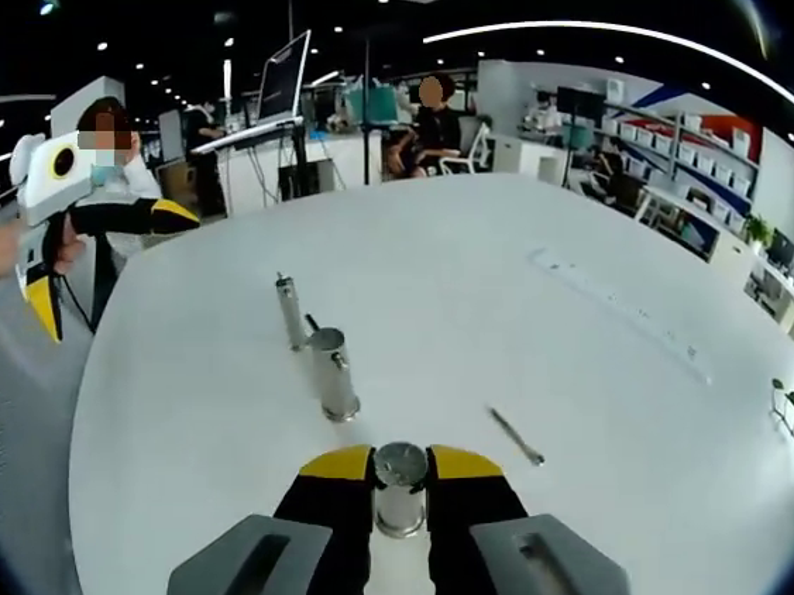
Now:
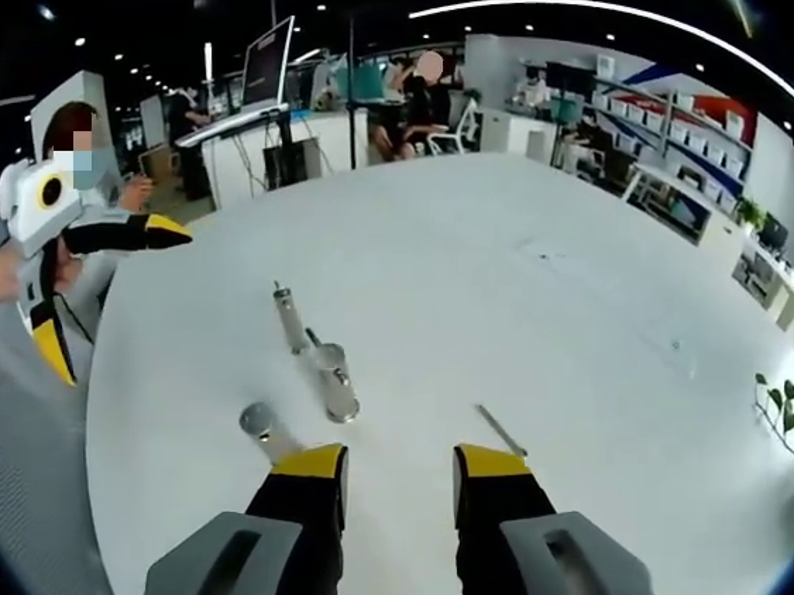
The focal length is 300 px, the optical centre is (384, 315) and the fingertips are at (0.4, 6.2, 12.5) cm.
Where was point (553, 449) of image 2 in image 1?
[569, 455]
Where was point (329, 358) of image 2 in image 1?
[326, 341]
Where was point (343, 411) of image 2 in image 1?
[342, 409]
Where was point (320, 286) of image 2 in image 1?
[326, 286]
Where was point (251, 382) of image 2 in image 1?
[250, 376]
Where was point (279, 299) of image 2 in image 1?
[281, 288]
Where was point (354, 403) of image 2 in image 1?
[355, 402]
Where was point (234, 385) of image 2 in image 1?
[232, 379]
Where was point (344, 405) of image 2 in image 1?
[344, 404]
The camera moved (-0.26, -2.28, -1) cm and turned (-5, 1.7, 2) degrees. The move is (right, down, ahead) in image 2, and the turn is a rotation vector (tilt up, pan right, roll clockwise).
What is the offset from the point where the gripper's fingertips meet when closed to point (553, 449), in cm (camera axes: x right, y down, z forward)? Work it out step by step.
Same point in image 1: (569, 455)
Lens distortion: significant, but it mostly cancels in the depth
With the camera's turn undone = (569, 455) rotated by (5, -1.7, -2) degrees = (555, 416)
Shift in y = 416 - 449 = -33 px
Pixels from centre = 416 - 315 = 101 px
Depth = (focal length · move down - pixels from centre · move ahead) / shift = (300 · (-2.28) - 101 · (-1)) / (-33) = (-684 - (-101)) / (-33) = -583 / (-33) = 17.7 cm
Right of the camera ≈ 12.3 cm
Down from the camera ≈ 9.7 cm
Offset = (right, down, depth) - fingertips = (12.3, 9.7, 17.7) - (0.4, 6.2, 12.5) = (11.9, 3.5, 5.2) cm
Would closing now pinch that exact spot? no
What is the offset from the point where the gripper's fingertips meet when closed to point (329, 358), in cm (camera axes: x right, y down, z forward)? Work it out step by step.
Same point in image 1: (326, 341)
Lens distortion: small
With the camera's turn undone = (326, 341) rotated by (5, -1.7, -2) degrees = (317, 317)
Shift in y = 317 - 358 = -41 px
Pixels from centre = 317 - 315 = 2 px
Depth = (focal length · move down - pixels from centre · move ahead) / shift = (300 · (-2.28) - 2 · (-1)) / (-41) = (-684 - (-2)) / (-41) = -682 / (-41) = 16.6 cm
Right of the camera = (x - centre x) · depth / focal length = (329 - 384) · 16.6 / 300 = -3.0 cm
Down from the camera = (y - centre y) · depth / focal length = (358 - 315) · 16.6 / 300 = 2.4 cm
Offset = (right, down, depth) - fingertips = (-3.0, 2.4, 16.6) - (0.4, 6.2, 12.5) = (-3.4, -3.8, 4.1) cm
Would closing now pinch that exact spot? no
